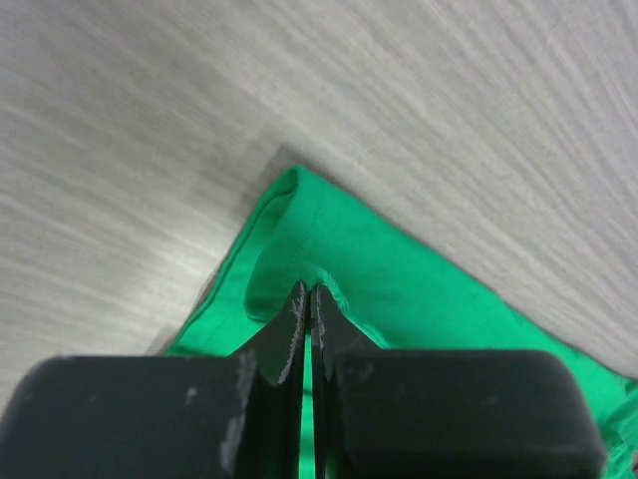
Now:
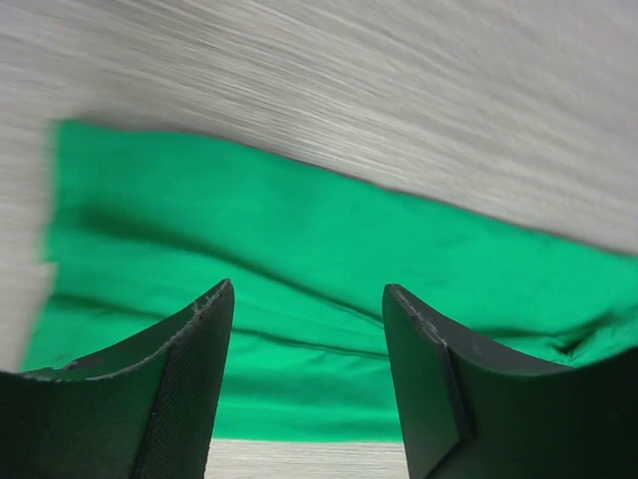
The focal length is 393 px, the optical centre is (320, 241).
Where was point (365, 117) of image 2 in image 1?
[498, 234]
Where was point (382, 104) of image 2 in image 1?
[514, 226]
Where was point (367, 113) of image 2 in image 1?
[501, 231]
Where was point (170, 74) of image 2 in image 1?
[371, 163]
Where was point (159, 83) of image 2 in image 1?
[358, 168]
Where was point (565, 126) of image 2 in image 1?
[620, 268]
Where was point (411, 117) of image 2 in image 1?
[528, 241]
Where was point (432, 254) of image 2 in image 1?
hidden
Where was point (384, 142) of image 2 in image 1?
[502, 257]
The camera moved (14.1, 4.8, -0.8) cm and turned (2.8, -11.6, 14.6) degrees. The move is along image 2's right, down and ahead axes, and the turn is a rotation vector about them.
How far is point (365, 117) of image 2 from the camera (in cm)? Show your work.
Match in image 1: (498, 234)
Lens distortion: small
With the camera's turn undone = (498, 234) rotated by (-2.8, 11.6, -14.6) degrees = (597, 192)
Disparity in x = 597 − 365 = 232 px
Pixels from centre = 597 − 320 = 277 px
Depth = (focal length × move right − pixels from centre × move ahead) ÷ disparity = (393 × 14.1 − 277 × (-0.8)) ÷ 232 = (5541.3 − (-221.6)) ÷ 232 = 5762.9 ÷ 232 = 24.8 cm
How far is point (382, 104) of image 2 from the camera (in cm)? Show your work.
Match in image 1: (514, 226)
Lens distortion: small
With the camera's turn undone = (514, 226) rotated by (-2.8, 11.6, -14.6) degrees = (614, 179)
Disparity in x = 614 − 382 = 232 px
Pixels from centre = 614 − 320 = 294 px
Depth = (focal length × move right − pixels from centre × move ahead) ÷ disparity = (393 × 14.1 − 294 × (-0.8)) ÷ 232 = (5541.3 − (-235.2)) ÷ 232 = 5776.5 ÷ 232 = 24.9 cm
